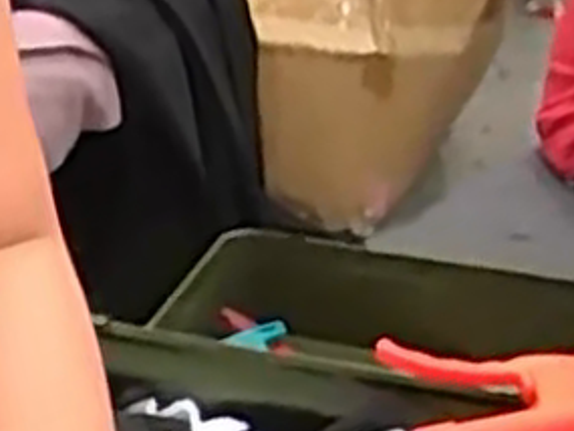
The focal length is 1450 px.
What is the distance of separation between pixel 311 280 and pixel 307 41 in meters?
1.302

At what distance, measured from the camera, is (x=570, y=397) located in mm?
713

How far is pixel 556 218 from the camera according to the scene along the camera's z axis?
148.8cm

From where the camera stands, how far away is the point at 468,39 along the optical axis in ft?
8.254

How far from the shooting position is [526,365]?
721 millimetres

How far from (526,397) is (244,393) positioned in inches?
6.12

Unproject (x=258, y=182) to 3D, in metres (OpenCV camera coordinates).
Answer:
(-0.047, -0.054, 2.376)

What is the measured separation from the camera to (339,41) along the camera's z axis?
2.479 metres

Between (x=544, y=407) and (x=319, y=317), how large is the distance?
475 millimetres

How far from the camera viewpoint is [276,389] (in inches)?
30.81

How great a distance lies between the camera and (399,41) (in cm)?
246.1

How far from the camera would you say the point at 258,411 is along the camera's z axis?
775 mm

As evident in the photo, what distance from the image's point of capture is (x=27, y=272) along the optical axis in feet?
1.163

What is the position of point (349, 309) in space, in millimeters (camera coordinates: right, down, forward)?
(50, 76, 1184)

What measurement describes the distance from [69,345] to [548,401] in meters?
0.405

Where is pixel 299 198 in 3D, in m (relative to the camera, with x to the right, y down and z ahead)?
(0.019, -0.028, 2.452)
